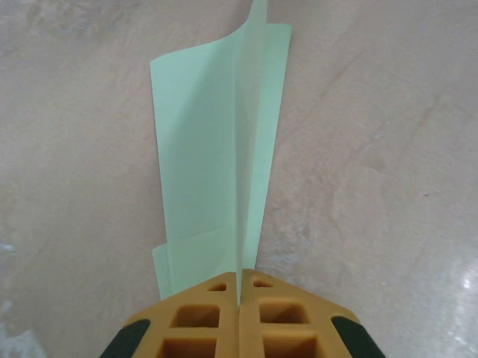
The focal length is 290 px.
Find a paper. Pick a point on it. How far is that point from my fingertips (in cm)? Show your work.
Where the fingertips would meet: pixel (238, 283), depth ≈ 9.4 cm
Paper: pixel (218, 89), depth ≈ 15.1 cm
Forward = object depth - fingertip depth = 15.1 - 9.4 = 5.7 cm
Right of the fingertips ≈ -1.0 cm
Down from the fingertips ≈ -8.0 cm
Straight-line distance = √(forward² + right² + down²) = √(5.7² + (-1.0)² + (-8.0)²) = 9.9 cm
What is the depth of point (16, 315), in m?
0.117
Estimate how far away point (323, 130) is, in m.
0.134
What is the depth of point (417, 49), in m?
0.146
